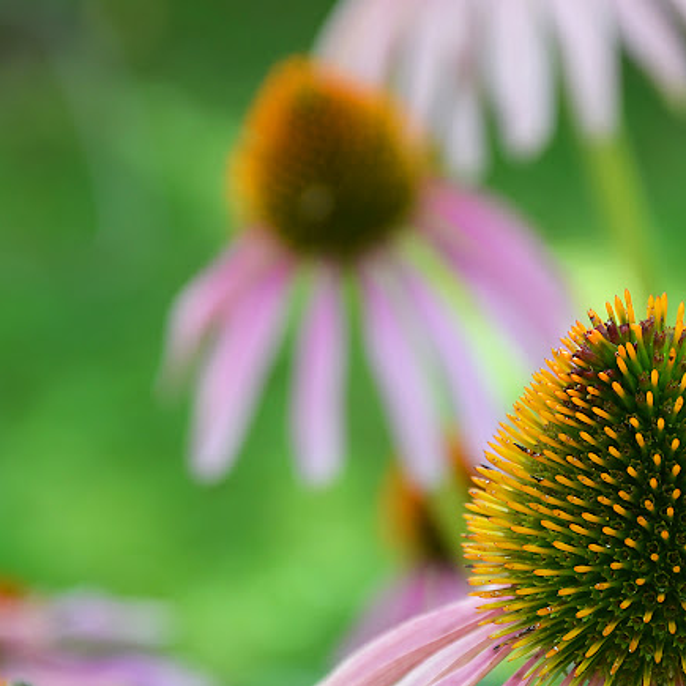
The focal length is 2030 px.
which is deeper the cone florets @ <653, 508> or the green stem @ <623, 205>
The green stem.
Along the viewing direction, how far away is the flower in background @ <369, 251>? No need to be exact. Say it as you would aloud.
Three hundred three millimetres.
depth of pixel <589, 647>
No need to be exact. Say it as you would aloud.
One hundred eighty-two millimetres.
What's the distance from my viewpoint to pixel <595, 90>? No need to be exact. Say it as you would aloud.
Two hundred sixty-five millimetres.
